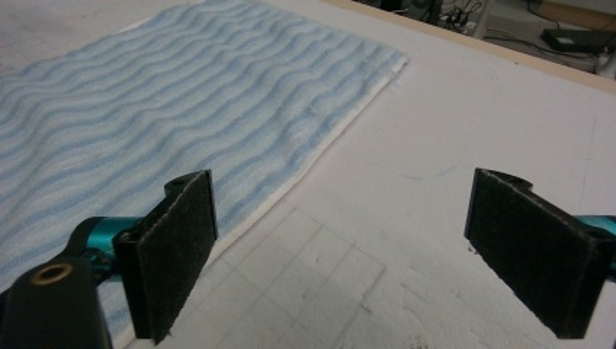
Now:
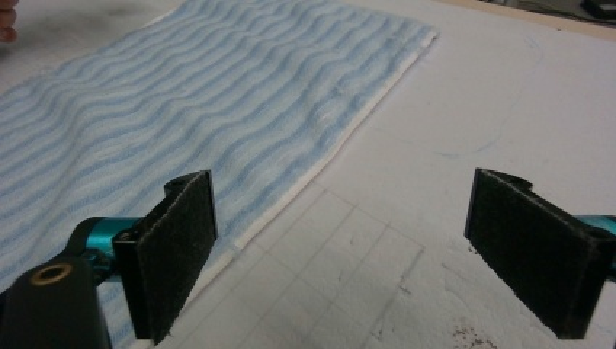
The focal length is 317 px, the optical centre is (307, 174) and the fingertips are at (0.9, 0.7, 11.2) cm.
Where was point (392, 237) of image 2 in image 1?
[357, 257]
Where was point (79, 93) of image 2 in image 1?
[45, 98]
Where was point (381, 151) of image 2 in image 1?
[349, 172]
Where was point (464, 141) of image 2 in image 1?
[427, 165]
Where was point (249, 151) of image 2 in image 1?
[220, 167]
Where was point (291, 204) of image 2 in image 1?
[260, 221]
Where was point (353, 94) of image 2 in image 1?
[326, 114]
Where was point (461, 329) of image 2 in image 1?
[416, 346]
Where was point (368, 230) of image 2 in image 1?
[333, 249]
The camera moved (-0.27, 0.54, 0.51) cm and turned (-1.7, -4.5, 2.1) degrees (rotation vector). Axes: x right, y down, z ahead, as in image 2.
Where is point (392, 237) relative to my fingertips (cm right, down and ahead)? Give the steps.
Same point in image 1: (357, 257)
Lens distortion: small
Corrected for the turn = (357, 257) rotated by (1.7, 4.5, -2.1) degrees = (385, 246)
Shift in y = 246 - 237 = 9 px, too small to triangulate
Estimated depth ~ 15.6 cm
Right of the camera = (x - centre x) * depth / focal length = (392 - 307) * 15.6 / 317 = 4.2 cm
Down from the camera = (y - centre y) * depth / focal length = (237 - 174) * 15.6 / 317 = 3.1 cm
From the fingertips = (right, down, depth) - fingertips = (4.2, 3.1, 15.6) - (0.9, 0.7, 11.2) = (3.3, 2.4, 4.4) cm
Between the fingers? no
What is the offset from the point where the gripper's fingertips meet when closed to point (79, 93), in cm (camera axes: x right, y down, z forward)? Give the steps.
Same point in image 1: (45, 98)
Lens distortion: small
Corrected for the turn = (45, 98) rotated by (1.7, 4.5, -2.1) degrees = (80, 102)
Shift in y = 102 - 93 = 9 px, too small to triangulate
Estimated depth ~ 24.9 cm
Right of the camera ~ -18.1 cm
Down from the camera ~ -6.4 cm
From the fingertips = (right, down, depth) - fingertips = (-18.1, -6.4, 24.9) - (0.9, 0.7, 11.2) = (-19.0, -7.1, 13.7) cm
Between the fingers? no
